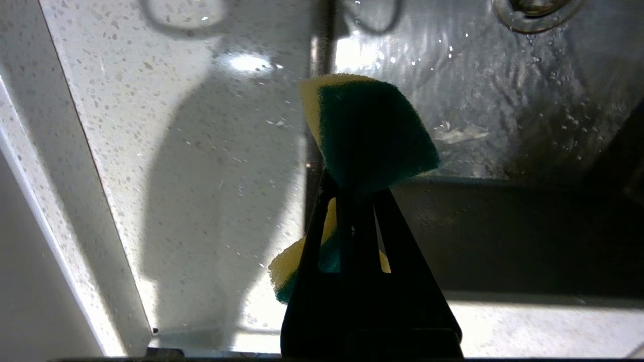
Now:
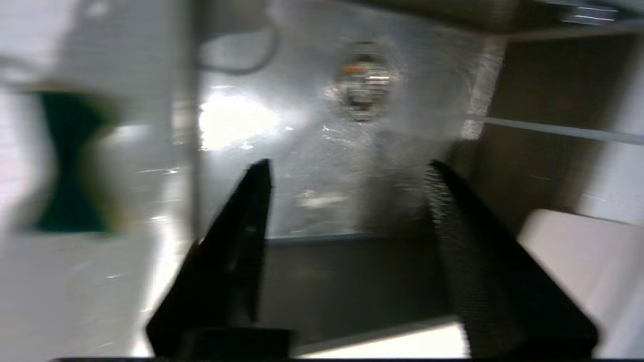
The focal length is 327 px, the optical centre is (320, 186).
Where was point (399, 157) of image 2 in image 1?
[577, 86]
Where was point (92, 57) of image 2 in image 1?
out of view
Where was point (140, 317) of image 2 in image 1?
[265, 224]
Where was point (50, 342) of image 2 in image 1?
[191, 231]
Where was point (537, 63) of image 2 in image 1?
out of view
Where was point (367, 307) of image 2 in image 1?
[504, 263]
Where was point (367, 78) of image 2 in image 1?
out of view
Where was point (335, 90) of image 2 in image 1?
out of view
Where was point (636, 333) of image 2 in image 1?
out of view
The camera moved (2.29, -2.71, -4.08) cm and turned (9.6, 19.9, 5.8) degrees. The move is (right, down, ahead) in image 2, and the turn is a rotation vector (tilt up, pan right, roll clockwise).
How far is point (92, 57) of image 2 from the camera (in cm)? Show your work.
In image 1: out of view, so can't triangulate
Depth ≈ 19.5 cm
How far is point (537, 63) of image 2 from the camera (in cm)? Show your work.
In image 1: out of view, so can't triangulate
Depth ≈ 47.7 cm
